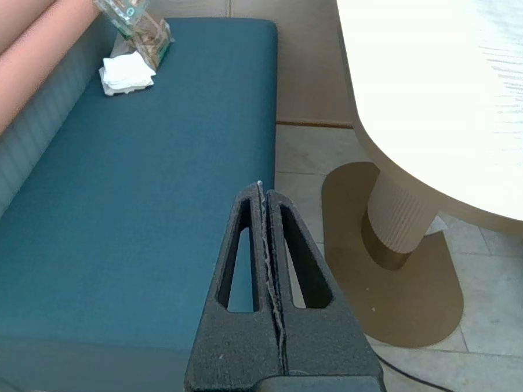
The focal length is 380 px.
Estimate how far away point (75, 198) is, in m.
0.78
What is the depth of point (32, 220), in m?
0.74
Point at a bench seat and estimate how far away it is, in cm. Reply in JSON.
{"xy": [115, 203], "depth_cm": 76.1}
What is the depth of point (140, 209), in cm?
75.0
